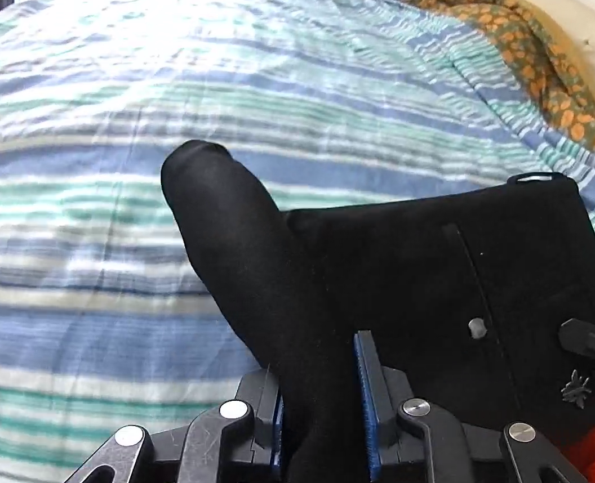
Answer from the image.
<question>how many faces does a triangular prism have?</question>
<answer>A triangular prism has five faces.</answer>
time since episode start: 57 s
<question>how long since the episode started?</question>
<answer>It's been 57 seconds since the episode started.</answer>
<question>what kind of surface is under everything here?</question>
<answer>a bed with a striped cover</answer>
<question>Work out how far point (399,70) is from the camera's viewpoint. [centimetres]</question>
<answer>79 cm</answer>
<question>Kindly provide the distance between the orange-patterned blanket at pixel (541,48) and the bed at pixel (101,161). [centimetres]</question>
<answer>128 cm</answer>
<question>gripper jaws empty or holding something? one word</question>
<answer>Holding</answer>
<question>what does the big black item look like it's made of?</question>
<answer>soft black fabric</answer>
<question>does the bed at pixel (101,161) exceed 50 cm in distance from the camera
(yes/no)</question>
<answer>no</answer>
